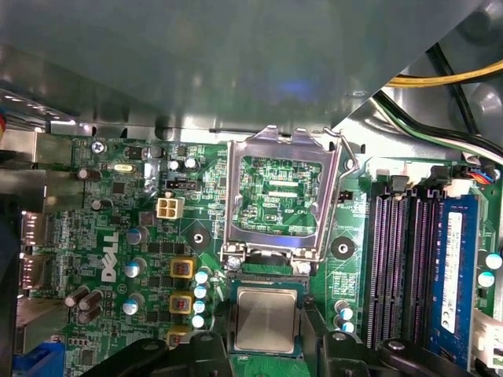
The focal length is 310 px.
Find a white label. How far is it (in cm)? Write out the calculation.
Location: (454, 221)
Opposite edges: (447, 329), (455, 212)
Span in pixels = sqrt((455 - 447)^2 + (329 - 212)^2) = 117 px
Actual span: about 5.3 cm
Distance = focal length * actual span / span in pixels = 310 * 5.3 / 117 = 14.0 cm
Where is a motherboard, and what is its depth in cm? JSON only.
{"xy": [134, 261], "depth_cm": 16.1}
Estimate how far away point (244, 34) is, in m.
0.063
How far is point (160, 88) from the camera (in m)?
0.103
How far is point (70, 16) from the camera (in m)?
0.061
